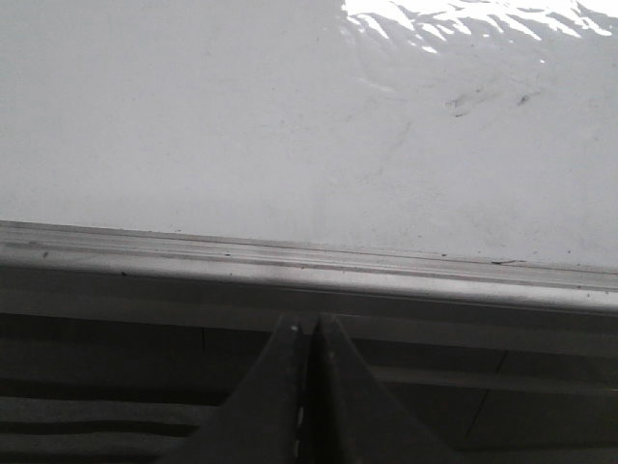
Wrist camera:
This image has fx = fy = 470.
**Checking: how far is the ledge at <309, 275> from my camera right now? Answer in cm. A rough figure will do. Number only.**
20

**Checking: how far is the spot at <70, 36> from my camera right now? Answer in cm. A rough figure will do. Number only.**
21

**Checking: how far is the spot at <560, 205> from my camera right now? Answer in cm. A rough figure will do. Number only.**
21

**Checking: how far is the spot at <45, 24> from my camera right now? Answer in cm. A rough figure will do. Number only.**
21

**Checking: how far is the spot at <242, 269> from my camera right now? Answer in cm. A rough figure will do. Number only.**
19

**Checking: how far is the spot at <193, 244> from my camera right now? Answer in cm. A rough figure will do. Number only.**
20

